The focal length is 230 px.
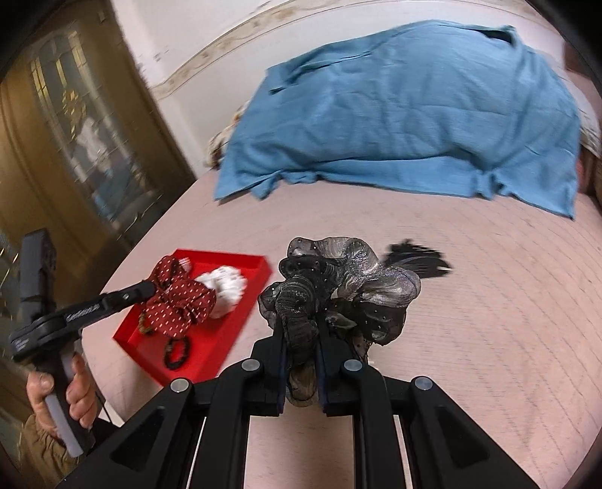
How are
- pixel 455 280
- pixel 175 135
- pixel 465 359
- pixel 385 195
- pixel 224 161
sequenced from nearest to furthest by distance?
pixel 465 359 < pixel 455 280 < pixel 385 195 < pixel 224 161 < pixel 175 135

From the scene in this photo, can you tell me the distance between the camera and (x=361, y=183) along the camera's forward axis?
473 mm

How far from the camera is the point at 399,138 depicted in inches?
15.56

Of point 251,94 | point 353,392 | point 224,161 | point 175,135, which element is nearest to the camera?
point 353,392

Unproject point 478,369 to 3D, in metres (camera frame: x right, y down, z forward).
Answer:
(0.192, 0.117, 0.167)

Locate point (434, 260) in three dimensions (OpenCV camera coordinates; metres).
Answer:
(0.168, 0.000, 0.247)

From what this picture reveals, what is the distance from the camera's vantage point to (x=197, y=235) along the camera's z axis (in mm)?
537

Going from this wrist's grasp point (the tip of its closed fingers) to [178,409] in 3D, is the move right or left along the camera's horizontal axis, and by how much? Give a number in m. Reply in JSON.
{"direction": "left", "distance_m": 0.037}

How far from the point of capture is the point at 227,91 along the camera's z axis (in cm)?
79.7

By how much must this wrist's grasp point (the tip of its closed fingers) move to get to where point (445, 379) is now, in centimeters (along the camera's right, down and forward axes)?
(15.2, 8.7, 4.9)

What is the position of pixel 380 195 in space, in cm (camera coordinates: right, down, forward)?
(16.5, -12.7, 42.2)

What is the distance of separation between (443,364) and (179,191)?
1.344m

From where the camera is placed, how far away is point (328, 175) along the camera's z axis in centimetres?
51.8

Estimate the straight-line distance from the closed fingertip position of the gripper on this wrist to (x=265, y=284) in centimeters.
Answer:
22.4

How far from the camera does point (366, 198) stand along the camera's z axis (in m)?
0.428

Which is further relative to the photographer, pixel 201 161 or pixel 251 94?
pixel 201 161

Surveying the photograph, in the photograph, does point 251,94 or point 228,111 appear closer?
point 251,94

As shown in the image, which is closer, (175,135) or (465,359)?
(465,359)

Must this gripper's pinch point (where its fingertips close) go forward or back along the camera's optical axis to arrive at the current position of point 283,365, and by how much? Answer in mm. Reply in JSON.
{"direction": "back", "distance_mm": 48}

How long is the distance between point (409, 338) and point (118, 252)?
118.9 centimetres

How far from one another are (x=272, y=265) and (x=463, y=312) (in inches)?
11.53

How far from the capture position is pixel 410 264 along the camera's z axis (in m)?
0.257

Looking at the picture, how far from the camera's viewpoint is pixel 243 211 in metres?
0.540

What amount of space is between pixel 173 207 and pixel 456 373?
0.922 m

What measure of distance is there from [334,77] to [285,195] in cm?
36.8

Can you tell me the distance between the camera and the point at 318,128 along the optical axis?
467 millimetres

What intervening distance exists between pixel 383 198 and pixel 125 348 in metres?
0.553
